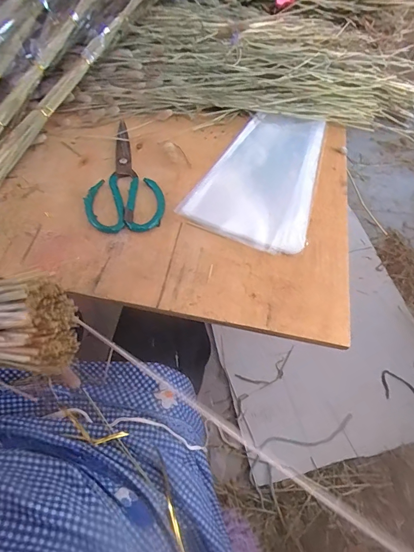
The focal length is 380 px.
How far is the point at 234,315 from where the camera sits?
17.58 inches

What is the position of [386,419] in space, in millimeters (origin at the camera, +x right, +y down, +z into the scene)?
(447, 356, 934)

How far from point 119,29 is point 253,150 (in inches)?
12.15

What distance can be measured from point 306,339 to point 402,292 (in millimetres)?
868

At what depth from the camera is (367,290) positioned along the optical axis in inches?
45.11

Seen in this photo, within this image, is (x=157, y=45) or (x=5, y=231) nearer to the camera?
(x=5, y=231)

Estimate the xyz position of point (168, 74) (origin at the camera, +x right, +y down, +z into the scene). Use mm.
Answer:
(-64, -336, 626)

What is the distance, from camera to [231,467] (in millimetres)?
860

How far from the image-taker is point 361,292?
44.93 inches

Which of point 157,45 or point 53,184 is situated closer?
point 53,184

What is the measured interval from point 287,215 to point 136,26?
461 mm

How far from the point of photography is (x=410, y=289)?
1.162 metres

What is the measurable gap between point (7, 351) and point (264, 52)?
0.646 m

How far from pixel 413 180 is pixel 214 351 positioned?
1.095 metres

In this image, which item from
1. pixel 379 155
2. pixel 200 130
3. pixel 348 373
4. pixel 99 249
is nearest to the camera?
pixel 99 249

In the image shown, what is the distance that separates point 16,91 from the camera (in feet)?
1.849

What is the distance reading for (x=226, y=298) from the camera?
0.458m

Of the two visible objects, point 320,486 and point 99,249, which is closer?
point 99,249

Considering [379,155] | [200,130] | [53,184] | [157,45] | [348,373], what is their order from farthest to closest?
[379,155] > [348,373] > [157,45] > [200,130] > [53,184]

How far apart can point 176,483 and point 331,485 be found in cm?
56.4

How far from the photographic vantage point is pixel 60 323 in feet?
1.028

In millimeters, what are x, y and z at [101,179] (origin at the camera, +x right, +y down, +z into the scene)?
(-152, -139, 540)

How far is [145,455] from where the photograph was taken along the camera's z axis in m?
0.429
